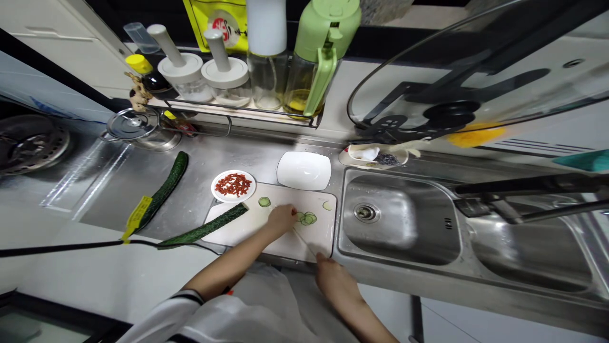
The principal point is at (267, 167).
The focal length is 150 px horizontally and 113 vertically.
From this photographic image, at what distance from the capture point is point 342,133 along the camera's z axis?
0.495 metres

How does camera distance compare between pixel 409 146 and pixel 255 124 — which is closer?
pixel 409 146

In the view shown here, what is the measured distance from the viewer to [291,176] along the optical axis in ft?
1.722

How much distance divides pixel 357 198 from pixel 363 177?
0.421 feet

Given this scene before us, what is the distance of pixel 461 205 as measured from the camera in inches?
14.37

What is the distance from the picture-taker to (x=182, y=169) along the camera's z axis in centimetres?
54.1

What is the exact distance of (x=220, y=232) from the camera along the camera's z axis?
1.530 ft

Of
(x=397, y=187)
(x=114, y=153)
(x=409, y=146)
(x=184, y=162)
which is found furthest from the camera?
(x=397, y=187)

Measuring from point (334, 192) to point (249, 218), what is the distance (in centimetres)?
30.2

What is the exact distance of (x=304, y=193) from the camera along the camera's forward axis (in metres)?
0.506

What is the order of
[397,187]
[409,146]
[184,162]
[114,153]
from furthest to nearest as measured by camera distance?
[397,187], [114,153], [184,162], [409,146]

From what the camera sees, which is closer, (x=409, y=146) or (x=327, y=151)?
(x=409, y=146)

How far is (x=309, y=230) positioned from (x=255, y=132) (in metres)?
0.483

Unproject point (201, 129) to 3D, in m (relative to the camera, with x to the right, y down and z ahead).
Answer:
(-0.281, -0.216, 0.638)

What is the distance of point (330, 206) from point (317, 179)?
12.1 cm

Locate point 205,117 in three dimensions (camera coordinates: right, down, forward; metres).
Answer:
(-0.248, -0.268, 0.602)

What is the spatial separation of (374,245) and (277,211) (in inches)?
20.40

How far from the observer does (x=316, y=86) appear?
0.627ft

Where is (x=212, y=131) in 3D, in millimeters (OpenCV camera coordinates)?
(-235, -206, 640)

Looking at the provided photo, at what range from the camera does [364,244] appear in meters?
0.613

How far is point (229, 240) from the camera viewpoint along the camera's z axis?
1.484 feet

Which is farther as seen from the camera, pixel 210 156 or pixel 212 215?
pixel 210 156

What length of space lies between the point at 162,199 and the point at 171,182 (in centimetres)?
7.5
